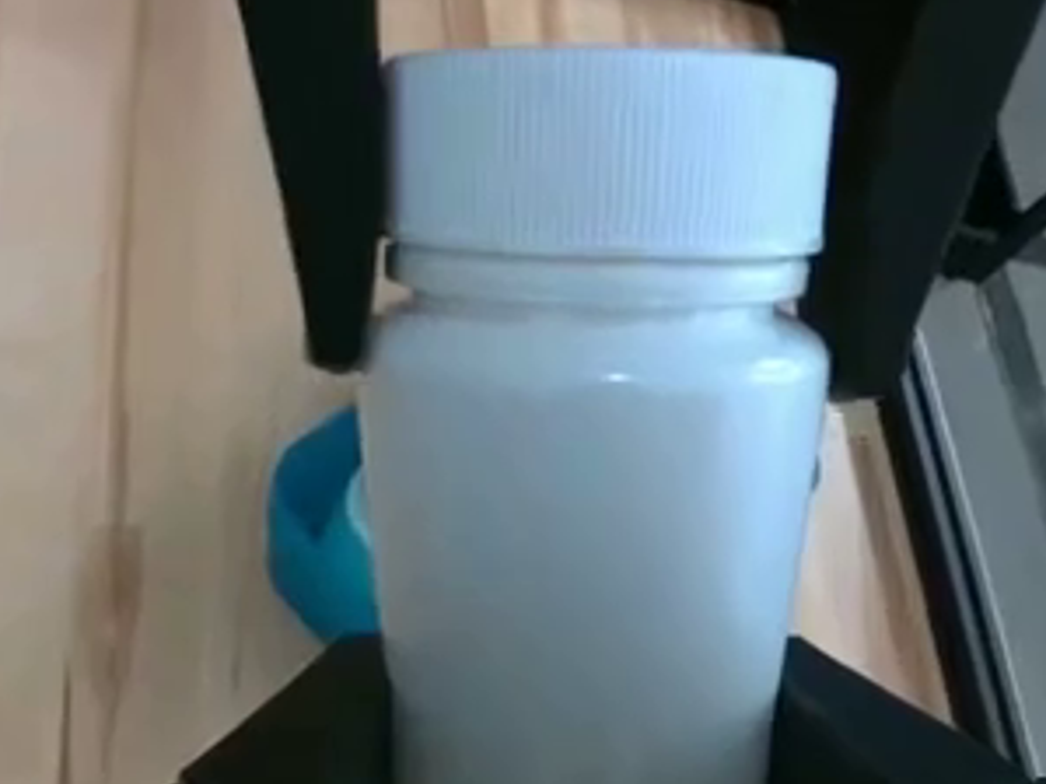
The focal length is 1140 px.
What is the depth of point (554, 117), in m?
0.075
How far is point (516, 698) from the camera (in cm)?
8.8
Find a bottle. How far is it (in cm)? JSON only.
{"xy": [599, 369], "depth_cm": 7.8}
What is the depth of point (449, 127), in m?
0.078
